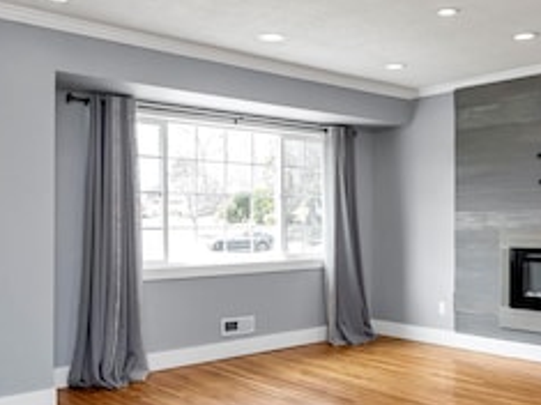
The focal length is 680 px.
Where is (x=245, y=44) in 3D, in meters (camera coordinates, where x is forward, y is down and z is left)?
(5.02, -1.16, 0.17)

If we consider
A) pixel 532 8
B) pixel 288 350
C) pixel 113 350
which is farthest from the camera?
pixel 288 350

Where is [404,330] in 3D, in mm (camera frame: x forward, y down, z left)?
(6836, 1311, -1390)

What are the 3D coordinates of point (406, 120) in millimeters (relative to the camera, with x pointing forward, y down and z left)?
(6733, -825, -1391)

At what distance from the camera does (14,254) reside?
4305mm

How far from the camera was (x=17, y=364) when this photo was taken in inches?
169

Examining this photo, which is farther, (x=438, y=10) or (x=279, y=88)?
(x=279, y=88)

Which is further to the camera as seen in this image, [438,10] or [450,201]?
[450,201]

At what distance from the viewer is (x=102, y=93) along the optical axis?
17.2ft

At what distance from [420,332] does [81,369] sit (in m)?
3.27

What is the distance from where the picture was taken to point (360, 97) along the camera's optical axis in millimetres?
6309

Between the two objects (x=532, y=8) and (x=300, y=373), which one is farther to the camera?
(x=300, y=373)

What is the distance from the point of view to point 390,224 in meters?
6.99

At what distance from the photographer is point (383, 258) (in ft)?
23.2

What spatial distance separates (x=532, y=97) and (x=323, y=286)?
8.81ft

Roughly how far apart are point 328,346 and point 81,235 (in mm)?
2598

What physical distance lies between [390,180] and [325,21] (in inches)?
114

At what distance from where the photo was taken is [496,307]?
19.4 ft

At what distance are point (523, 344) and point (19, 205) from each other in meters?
4.19

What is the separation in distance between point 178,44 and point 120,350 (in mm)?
2323

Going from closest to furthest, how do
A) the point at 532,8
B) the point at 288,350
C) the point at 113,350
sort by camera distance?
1. the point at 532,8
2. the point at 113,350
3. the point at 288,350

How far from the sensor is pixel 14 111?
4.31m

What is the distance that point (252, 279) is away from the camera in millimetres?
6232
